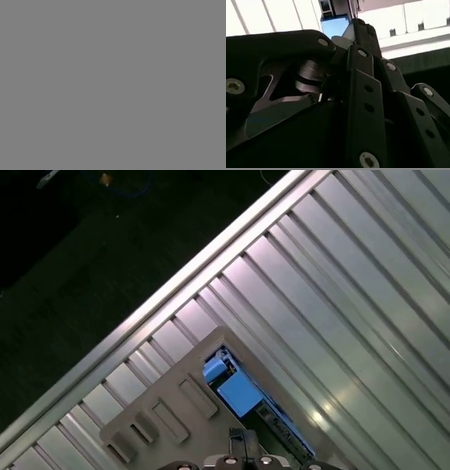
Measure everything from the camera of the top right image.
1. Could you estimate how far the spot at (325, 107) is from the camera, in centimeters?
9 cm
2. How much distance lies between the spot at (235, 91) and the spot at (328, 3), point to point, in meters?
0.12 m
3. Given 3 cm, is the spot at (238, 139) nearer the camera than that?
Nope
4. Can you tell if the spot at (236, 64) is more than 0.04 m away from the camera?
Yep
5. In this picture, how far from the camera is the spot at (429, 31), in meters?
0.36 m
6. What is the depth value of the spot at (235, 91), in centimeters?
7 cm
